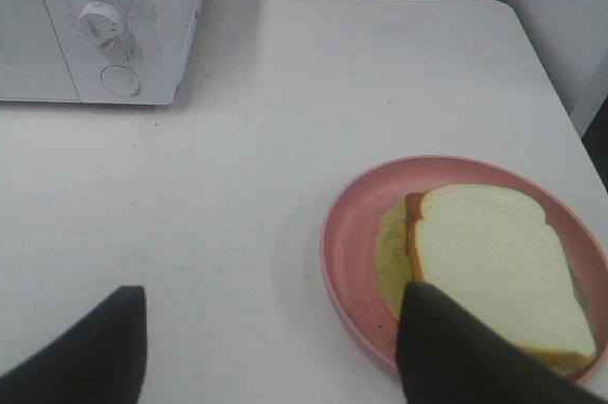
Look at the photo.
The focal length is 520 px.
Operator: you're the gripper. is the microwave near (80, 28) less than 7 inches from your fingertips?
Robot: No
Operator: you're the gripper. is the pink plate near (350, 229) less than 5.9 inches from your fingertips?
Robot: No
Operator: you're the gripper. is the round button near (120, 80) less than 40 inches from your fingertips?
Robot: Yes
